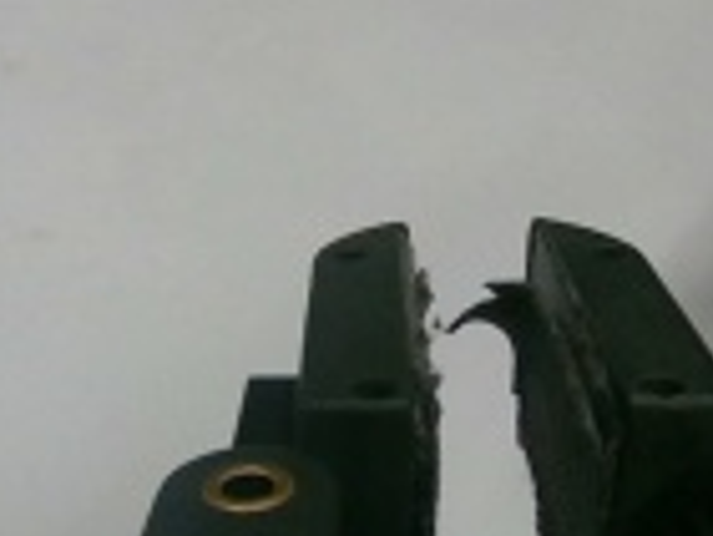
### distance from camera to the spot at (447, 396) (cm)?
29.4 centimeters

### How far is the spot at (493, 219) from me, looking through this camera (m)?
0.341 meters

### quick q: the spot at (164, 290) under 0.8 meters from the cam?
Yes

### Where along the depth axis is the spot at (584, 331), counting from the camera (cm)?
9.0 centimeters

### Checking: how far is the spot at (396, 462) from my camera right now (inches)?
3.2 inches

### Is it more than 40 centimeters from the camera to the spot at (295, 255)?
No

